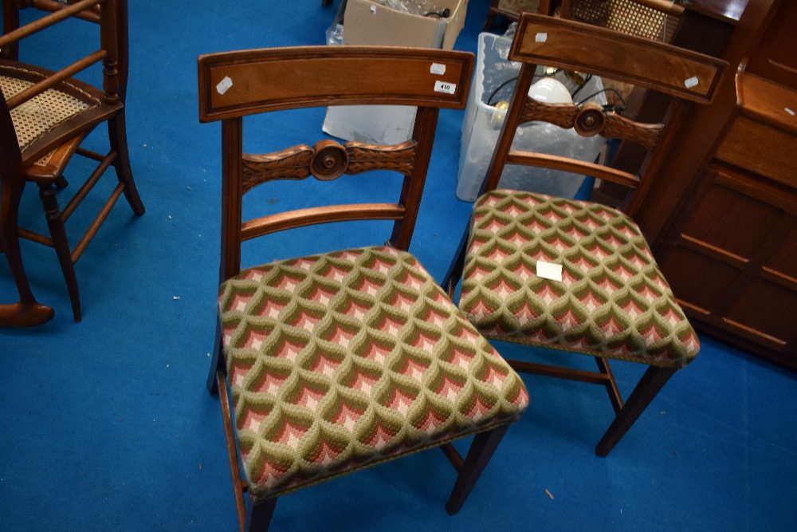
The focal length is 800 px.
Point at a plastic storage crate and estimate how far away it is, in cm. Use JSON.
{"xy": [525, 135], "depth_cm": 178.8}
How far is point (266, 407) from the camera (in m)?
1.020
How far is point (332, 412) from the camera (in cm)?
102.2
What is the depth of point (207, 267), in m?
1.596
